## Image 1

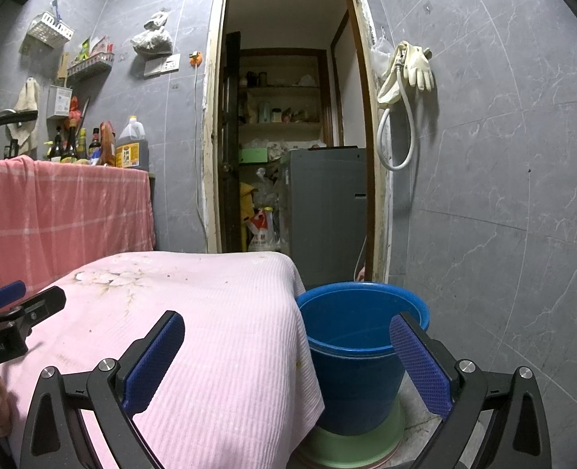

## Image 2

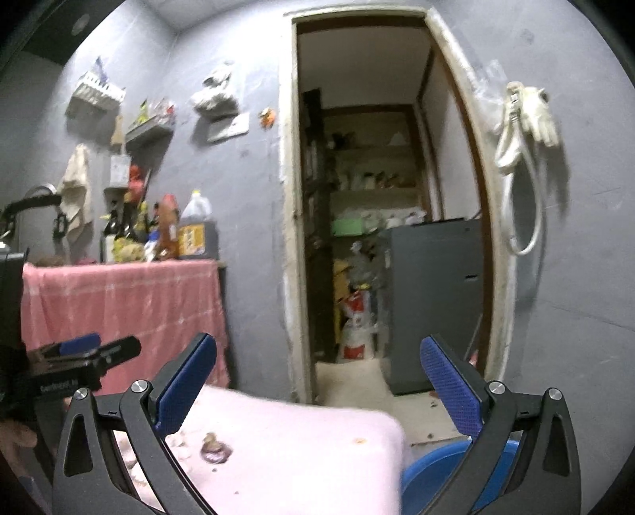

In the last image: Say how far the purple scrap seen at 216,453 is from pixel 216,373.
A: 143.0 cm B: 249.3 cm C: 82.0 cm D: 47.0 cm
D
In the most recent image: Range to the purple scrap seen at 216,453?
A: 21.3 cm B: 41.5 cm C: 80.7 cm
A
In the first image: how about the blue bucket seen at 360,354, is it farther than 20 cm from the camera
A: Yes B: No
A
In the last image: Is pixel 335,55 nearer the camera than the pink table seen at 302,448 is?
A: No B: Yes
A
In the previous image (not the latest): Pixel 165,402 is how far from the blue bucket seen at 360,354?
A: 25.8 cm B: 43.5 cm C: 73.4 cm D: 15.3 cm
A
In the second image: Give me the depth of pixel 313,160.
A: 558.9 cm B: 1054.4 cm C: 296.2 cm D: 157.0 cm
D
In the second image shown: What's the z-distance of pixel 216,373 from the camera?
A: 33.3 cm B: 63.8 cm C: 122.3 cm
B
